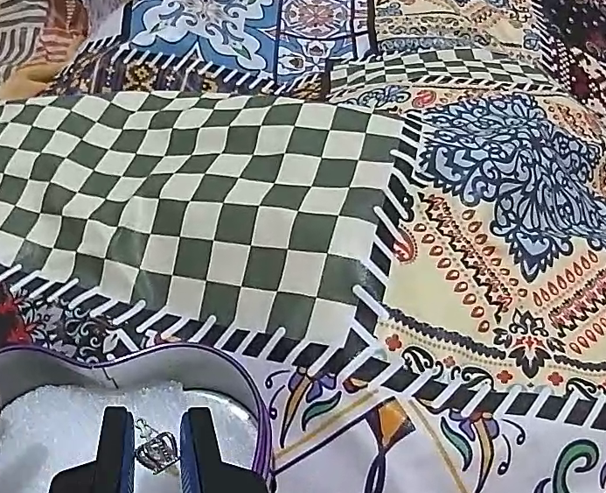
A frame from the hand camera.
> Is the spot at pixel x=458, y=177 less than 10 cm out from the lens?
no
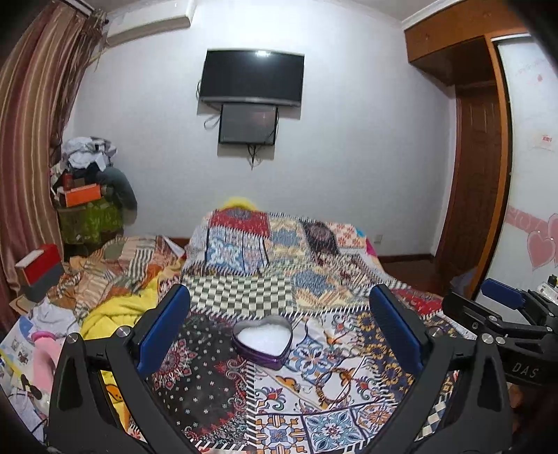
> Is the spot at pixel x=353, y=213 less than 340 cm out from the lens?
yes
